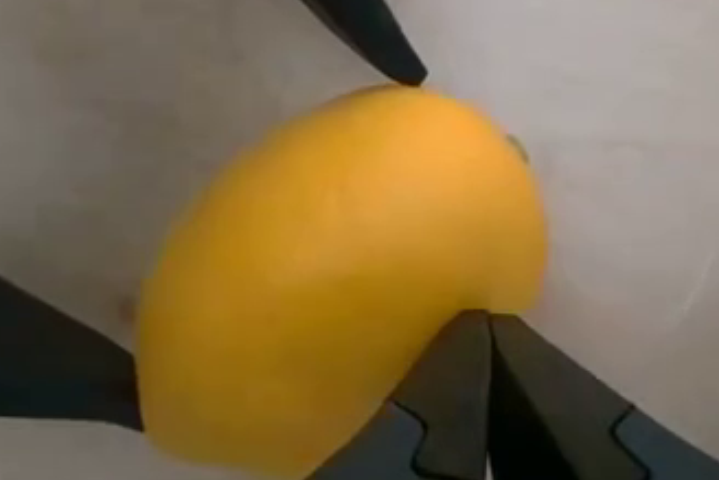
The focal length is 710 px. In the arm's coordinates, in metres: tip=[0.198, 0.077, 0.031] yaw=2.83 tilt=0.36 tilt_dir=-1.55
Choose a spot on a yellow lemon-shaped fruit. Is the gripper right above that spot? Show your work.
Yellow lemon-shaped fruit: at (364, 231)
Where the gripper would land: (499, 298)
Offset right in the image ≈ -0.020 m
Offset up in the image ≈ 0.016 m
Image right, in the arm's axes = (cos(yaw), sin(yaw)) = (cos(2.83), sin(2.83)) = (-0.952, 0.307)
Image up, in the arm's axes = (-sin(yaw), cos(yaw)) = (-0.307, -0.952)
Move = offset right * image right + offset up * image up = -0.020 * (-0.952, 0.307) + 0.016 * (-0.307, -0.952) = (0.014, -0.021) m
New position = tip + move = (0.198, 0.077) + (0.014, -0.021) = (0.212, 0.056) m
Distance to move = sqrt(0.014^2 + (-0.021)^2) = 0.025 m
Lined up (within 0.02 m)? 0.025 >= 0.02, so no
